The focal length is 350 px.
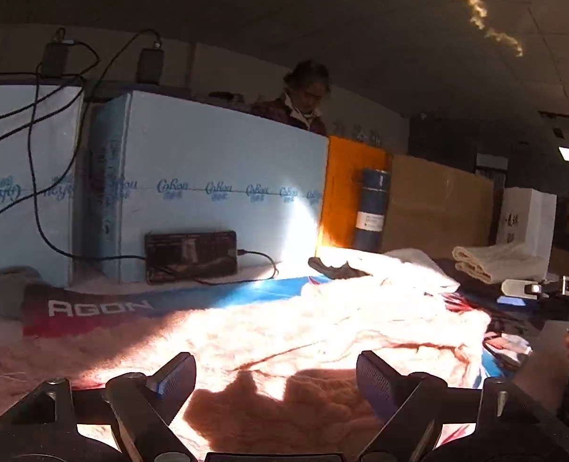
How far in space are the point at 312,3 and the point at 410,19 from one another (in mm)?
894

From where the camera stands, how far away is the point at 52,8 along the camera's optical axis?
8.060ft

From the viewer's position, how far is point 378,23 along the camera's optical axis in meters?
2.911

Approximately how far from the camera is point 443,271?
2.236 ft

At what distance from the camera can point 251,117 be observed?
0.589m

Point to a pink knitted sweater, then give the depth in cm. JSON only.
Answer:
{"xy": [314, 334], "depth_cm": 32.6}

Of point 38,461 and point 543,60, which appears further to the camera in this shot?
point 543,60

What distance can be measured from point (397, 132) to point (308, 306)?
6.007m

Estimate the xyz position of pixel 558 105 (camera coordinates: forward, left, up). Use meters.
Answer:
(3.250, -3.423, 1.705)

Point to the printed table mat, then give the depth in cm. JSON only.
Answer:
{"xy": [101, 308], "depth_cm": 36.2}

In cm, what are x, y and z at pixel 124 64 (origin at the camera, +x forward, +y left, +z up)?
(340.2, 177.7, 194.3)

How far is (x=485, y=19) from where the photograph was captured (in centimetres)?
224.3

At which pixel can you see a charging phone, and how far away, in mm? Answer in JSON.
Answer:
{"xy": [191, 256], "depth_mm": 523}

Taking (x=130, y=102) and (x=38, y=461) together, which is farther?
(x=130, y=102)

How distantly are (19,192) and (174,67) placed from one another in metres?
4.045

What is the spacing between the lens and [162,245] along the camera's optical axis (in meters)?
0.490

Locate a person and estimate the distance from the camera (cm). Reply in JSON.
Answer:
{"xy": [304, 98], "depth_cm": 150.3}

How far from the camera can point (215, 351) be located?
28.6cm

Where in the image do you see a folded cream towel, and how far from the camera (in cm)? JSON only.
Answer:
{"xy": [498, 263], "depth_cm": 61.0}

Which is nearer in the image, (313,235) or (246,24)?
(313,235)

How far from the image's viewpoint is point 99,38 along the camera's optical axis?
3155mm

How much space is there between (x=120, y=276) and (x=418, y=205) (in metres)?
0.743
